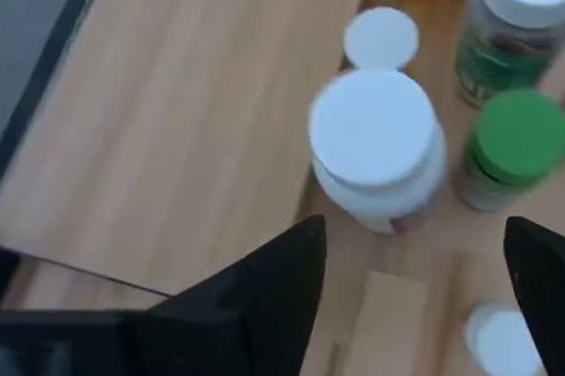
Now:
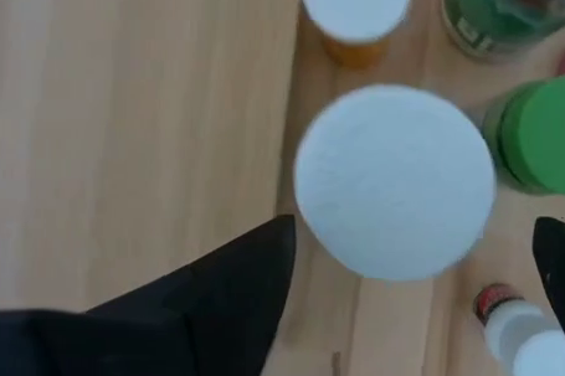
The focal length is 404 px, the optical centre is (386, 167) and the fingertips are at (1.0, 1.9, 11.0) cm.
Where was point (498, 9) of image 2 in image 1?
[477, 54]
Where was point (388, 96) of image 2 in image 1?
[371, 75]
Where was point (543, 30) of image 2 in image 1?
[521, 75]
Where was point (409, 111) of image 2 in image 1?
[383, 84]
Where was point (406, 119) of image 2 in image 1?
[381, 89]
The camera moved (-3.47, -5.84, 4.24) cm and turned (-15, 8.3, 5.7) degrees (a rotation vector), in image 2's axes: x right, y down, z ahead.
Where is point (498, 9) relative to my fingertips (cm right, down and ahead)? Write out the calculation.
Same point in image 1: (477, 54)
Lens distortion: small
With the camera's turn undone = (477, 54) rotated by (15, -8.3, -5.7) degrees = (406, -75)
Disparity in x = 406 - 498 = -92 px
Pixels from centre = 406 - 386 = 20 px
Depth = (focal length × move right - pixels from centre × move ahead) / disparity = (404 × (-3.47) - 20 × 4.24) / (-92) = (-1401.88 - 84.8) / (-92) = -1486.68 / (-92) = 16.2 cm
Right of the camera = (x - centre x) × depth / focal length = (498 - 386) × 16.2 / 404 = 4.5 cm
Down from the camera = (y - centre y) × depth / focal length = (9 - 167) × 16.2 / 404 = -6.3 cm
Offset = (right, down, depth) - fingertips = (4.5, -6.3, 16.2) - (1.0, 1.9, 11.0) = (3.5, -8.2, 5.2) cm
Would the fingertips close on that exact spot? no
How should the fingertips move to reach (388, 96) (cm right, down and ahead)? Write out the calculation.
Same point in image 1: (371, 75)
Lens distortion: small
With the camera's turn undone = (371, 75) rotated by (15, -8.3, -5.7) degrees = (291, -44)
Disparity in y = -44 - 96 = -140 px
Pixels from centre = -44 - 167 = -211 px
Depth = (focal length × move down - pixels from centre × move ahead) / disparity = (404 × (-5.84) - (-211) × 4.24) / (-140) = (-2359.36 - (-894.64)) / (-140) = -1464.72 / (-140) = 10.5 cm
Right of the camera = (x - centre x) × depth / focal length = (388 - 386) × 10.5 / 404 = 0.1 cm
Down from the camera = (y - centre y) × depth / focal length = (96 - 167) × 10.5 / 404 = -1.8 cm
Offset = (right, down, depth) - fingertips = (0.1, -1.8, 10.5) - (1.0, 1.9, 11.0) = (-0.9, -3.7, -0.5) cm
Would the fingertips close on that exact spot? no
